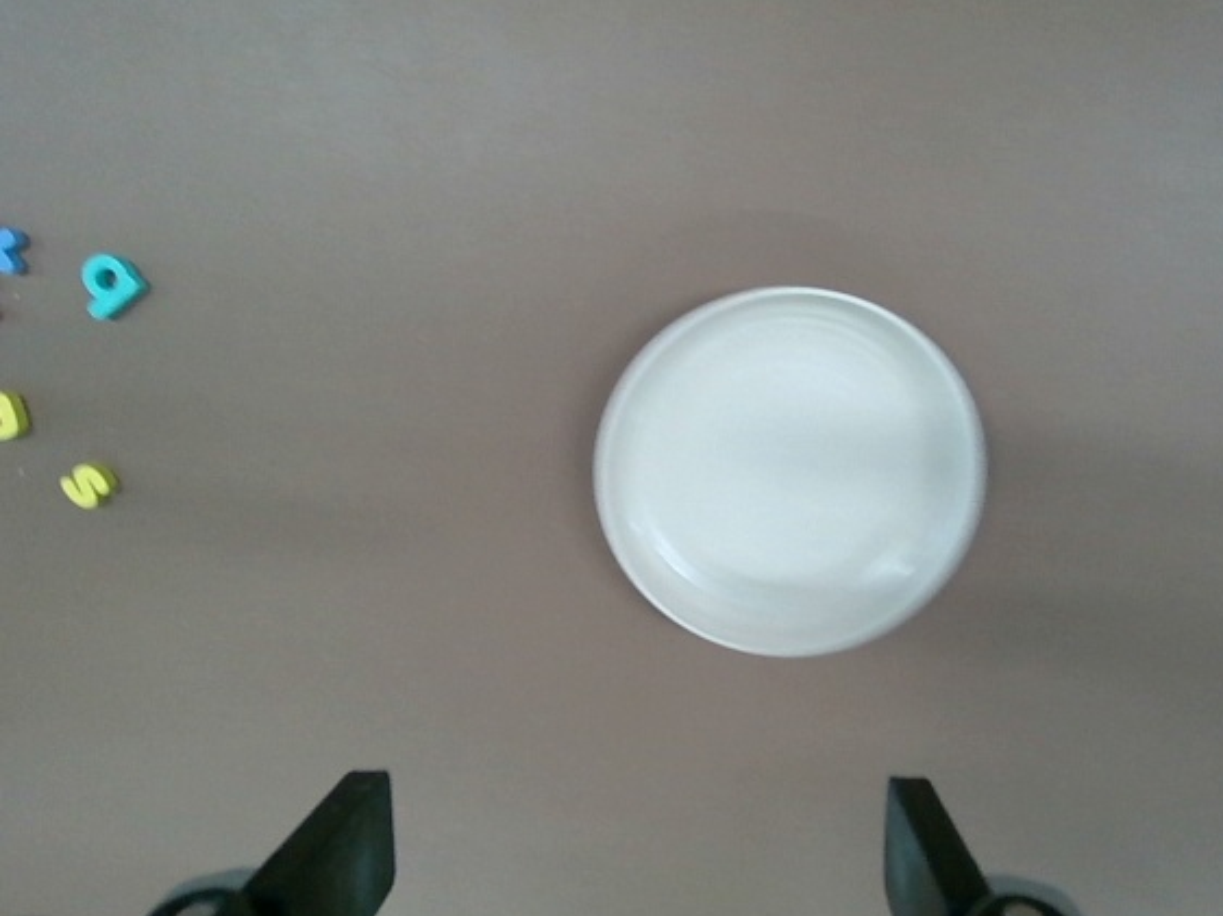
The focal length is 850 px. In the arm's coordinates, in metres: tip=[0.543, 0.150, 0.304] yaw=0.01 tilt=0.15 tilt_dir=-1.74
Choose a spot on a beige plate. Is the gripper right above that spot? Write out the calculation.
Beige plate: pixel (793, 471)
Going straight down, the gripper lands at: (690, 452)
Error right in the image: about 0.055 m
Error up in the image: about -0.012 m
Image right, in the arm's axes = (cos(yaw), sin(yaw)) = (cos(0.01), sin(0.01)) = (1.000, 0.010)
Image up, in the arm's axes = (-sin(yaw), cos(yaw)) = (-0.010, 1.000)
Move = error right * image right + error up * image up = 0.055 * (1.000, 0.010) + (-0.012) * (-0.010, 1.000) = (0.055, -0.011) m
Target = tip + move = (0.543, 0.150) + (0.055, -0.011) = (0.598, 0.139) m
Length of the move = sqrt(0.055^2 + (-0.011)^2) = 0.056 m
Lined up (within 0.02 m)? 0.056 >= 0.02, so no
